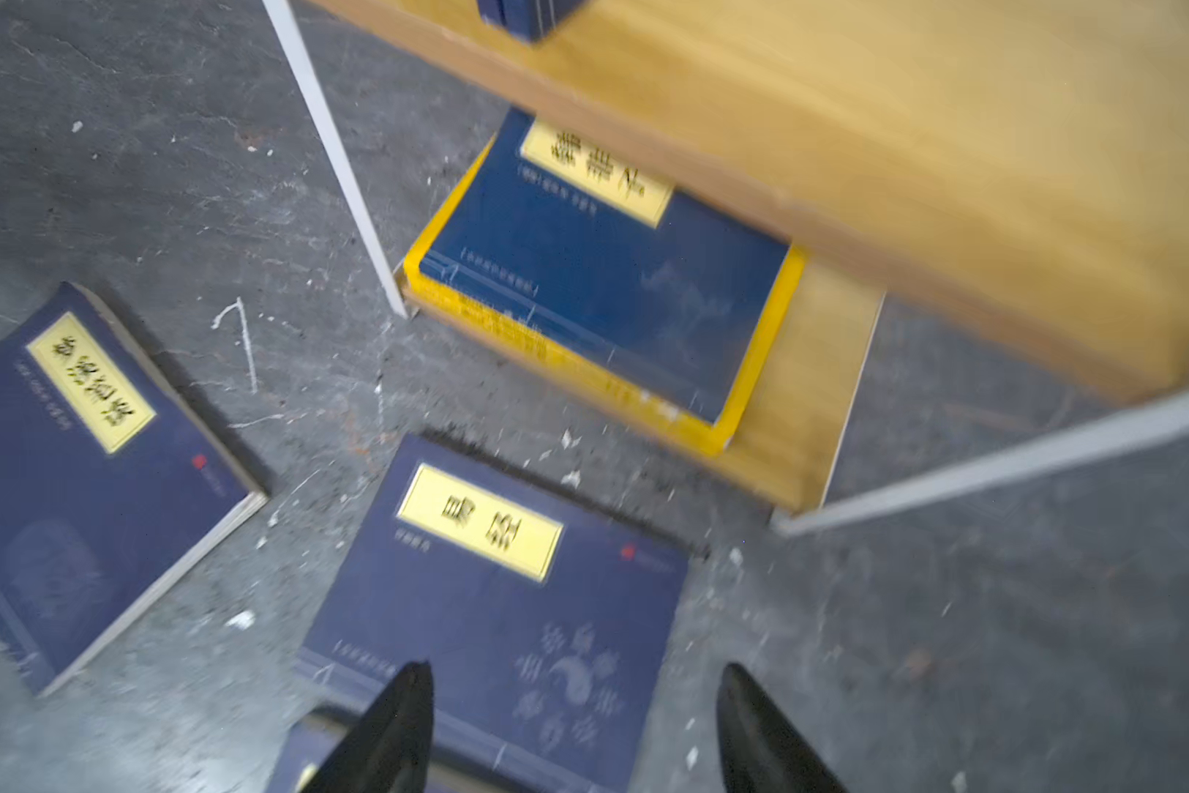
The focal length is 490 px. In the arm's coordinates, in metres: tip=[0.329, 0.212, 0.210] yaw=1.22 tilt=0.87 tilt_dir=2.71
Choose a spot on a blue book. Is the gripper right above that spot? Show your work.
Blue book: at (72, 486)
Going straight down, the gripper lands at: (537, 646)
Offset right in the picture ≈ -0.265 m
Offset up in the picture ≈ 0.080 m
Picture right, in the arm's axes = (cos(yaw), sin(yaw)) = (cos(1.22), sin(1.22)) = (0.344, 0.939)
Picture up, in the arm's axes = (-sin(yaw), cos(yaw)) = (-0.939, 0.344)
Move = offset right * picture right + offset up * picture up = -0.265 * (0.344, 0.939) + 0.080 * (-0.939, 0.344) = (-0.166, -0.221) m
Target = tip + move = (0.329, 0.212) + (-0.166, -0.221) = (0.163, -0.009) m
Distance to move = sqrt((-0.166)^2 + (-0.221)^2) = 0.276 m
Lined up (within 0.02 m)? 0.276 >= 0.02, so no
